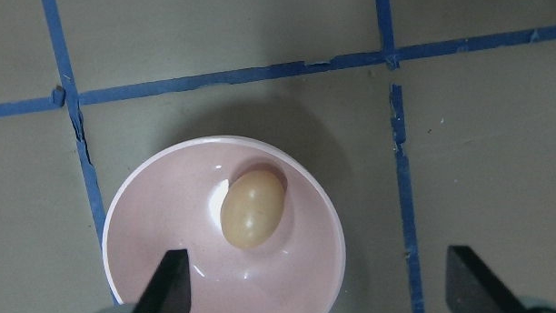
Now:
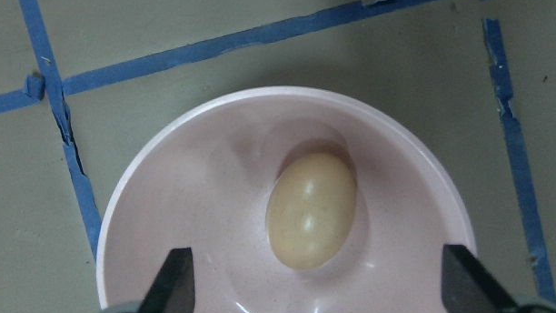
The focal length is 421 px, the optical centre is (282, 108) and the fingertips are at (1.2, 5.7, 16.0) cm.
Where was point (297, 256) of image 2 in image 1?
[240, 240]
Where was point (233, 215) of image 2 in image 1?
[198, 203]
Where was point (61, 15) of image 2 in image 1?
[80, 45]
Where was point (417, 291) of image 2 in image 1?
[314, 270]
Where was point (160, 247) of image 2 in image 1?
[145, 224]
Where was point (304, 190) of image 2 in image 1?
[248, 197]
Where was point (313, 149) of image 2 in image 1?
[259, 167]
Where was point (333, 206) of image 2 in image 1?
[266, 210]
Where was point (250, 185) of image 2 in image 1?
[211, 184]
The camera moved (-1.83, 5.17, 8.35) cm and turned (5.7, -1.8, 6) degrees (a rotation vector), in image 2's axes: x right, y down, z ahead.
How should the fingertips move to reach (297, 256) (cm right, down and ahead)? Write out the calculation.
In image 1: (240, 240)
Lens distortion: small
With the camera's turn undone = (240, 240) rotated by (-5.7, 1.8, -6) degrees = (269, 290)
Shift in y = 290 - 256 = 34 px
Pixels from centre = 290 - 108 = 182 px
Depth = (focal length * move down - pixels from centre * move ahead) / shift = (421 * 5.17 - 182 * 8.35) / 34 = (2176.57 - 1519.7) / 34 = 656.87 / 34 = 19.3 cm
Right of the camera = (x - centre x) * depth / focal length = (297 - 282) * 19.3 / 421 = 0.7 cm
Down from the camera = (y - centre y) * depth / focal length = (256 - 108) * 19.3 / 421 = 6.8 cm
From the fingertips = (right, down, depth) - fingertips = (0.7, 6.8, 19.3) - (1.2, 5.7, 16.0) = (-0.5, 1.1, 3.3) cm
Between the fingers? no
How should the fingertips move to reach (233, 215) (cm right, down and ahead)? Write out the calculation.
In image 1: (198, 203)
Lens distortion: small
With the camera's turn undone = (198, 203) rotated by (-5.7, 1.8, -6) degrees = (222, 255)
Shift in y = 255 - 215 = 40 px
Pixels from centre = 255 - 108 = 147 px
Depth = (focal length * move down - pixels from centre * move ahead) / shift = (421 * 5.17 - 147 * 8.35) / 40 = (2176.57 - 1227.45) / 40 = 949.12 / 40 = 23.7 cm
Right of the camera = (x - centre x) * depth / focal length = (233 - 282) * 23.7 / 421 = -2.8 cm
Down from the camera = (y - centre y) * depth / focal length = (215 - 108) * 23.7 / 421 = 6.0 cm
From the fingertips = (right, down, depth) - fingertips = (-2.8, 6.0, 23.7) - (1.2, 5.7, 16.0) = (-4.0, 0.3, 7.7) cm
Between the fingers? no
